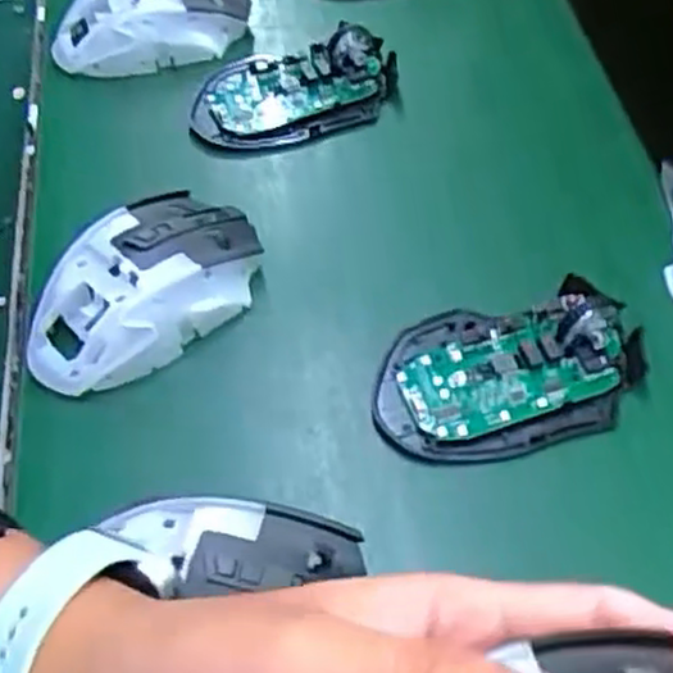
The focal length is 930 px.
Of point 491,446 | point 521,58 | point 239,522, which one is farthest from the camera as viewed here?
point 521,58

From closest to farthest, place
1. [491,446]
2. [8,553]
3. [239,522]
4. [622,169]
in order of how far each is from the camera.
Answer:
[8,553]
[239,522]
[491,446]
[622,169]

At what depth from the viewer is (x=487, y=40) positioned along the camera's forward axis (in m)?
0.55

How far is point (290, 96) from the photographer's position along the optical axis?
1.650 ft

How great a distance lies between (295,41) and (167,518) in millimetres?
306

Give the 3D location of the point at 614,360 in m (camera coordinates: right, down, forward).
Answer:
(0.118, 0.010, 0.393)

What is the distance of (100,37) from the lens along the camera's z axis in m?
0.53

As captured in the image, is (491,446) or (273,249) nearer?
(491,446)

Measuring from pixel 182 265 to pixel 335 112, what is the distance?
0.482 feet

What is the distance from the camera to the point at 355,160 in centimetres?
49.8

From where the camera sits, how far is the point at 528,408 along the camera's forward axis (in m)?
0.38

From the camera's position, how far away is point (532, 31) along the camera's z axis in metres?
0.54

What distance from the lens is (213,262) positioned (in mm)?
414

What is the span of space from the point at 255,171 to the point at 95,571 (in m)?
0.27

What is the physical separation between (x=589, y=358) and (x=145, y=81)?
0.979ft

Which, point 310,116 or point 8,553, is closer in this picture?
point 8,553

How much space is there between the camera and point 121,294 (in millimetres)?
397

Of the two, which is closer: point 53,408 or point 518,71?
point 53,408

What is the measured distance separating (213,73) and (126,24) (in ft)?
0.18

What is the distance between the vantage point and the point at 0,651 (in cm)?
25.1

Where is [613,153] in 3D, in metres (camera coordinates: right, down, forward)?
(0.150, -0.099, 0.498)

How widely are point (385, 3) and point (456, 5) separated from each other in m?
0.04

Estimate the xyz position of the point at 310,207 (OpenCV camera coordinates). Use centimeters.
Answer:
(-1.4, -6.9, 49.7)
